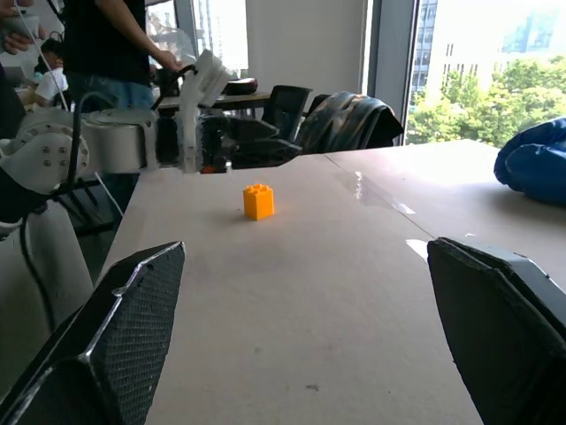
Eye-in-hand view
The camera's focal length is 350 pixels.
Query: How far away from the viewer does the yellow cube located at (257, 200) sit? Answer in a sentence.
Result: Seen from the camera, the yellow cube located at (257, 200) lies at a depth of 478 millimetres.
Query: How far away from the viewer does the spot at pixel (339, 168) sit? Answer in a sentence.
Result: Seen from the camera, the spot at pixel (339, 168) lies at a depth of 678 millimetres.
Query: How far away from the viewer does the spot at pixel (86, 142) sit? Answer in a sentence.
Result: Seen from the camera, the spot at pixel (86, 142) lies at a depth of 327 millimetres.
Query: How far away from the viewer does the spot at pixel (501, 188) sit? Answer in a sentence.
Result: Seen from the camera, the spot at pixel (501, 188) lies at a depth of 548 millimetres.
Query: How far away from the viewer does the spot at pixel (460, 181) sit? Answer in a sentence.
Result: Seen from the camera, the spot at pixel (460, 181) lies at a depth of 580 millimetres.
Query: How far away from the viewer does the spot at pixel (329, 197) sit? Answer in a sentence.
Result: Seen from the camera, the spot at pixel (329, 197) lies at a depth of 553 millimetres.
